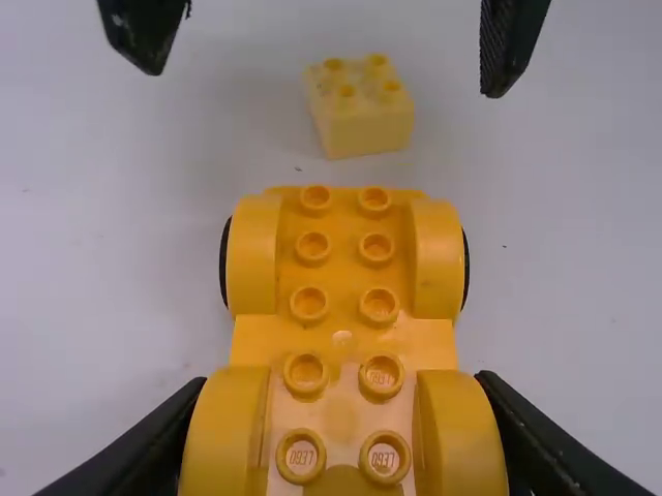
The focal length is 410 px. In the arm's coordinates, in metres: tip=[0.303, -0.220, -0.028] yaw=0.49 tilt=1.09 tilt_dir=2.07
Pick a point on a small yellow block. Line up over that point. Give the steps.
Small yellow block: at (362, 115)
Spot straight below the gripper: (341, 398)
Offset right in the picture ≈ 0.008 m
Offset up in the picture ≈ 0.090 m
Picture right, in the arm's axes = (cos(yaw), sin(yaw)) = (cos(0.49), sin(0.49)) = (0.882, 0.471)
Picture up, in the arm's axes = (-sin(yaw), cos(yaw)) = (-0.471, 0.882)
Move = offset right * picture right + offset up * picture up = 0.008 * (0.882, 0.471) + 0.090 * (-0.471, 0.882) = (-0.035, 0.083) m
Goal = tip + move = (0.303, -0.220) + (-0.035, 0.083) = (0.268, -0.137) m
Distance to move = sqrt((-0.035)^2 + 0.083^2) = 0.090 m
Lined up before moving (within 0.02 m)? 0.090 >= 0.02, so no
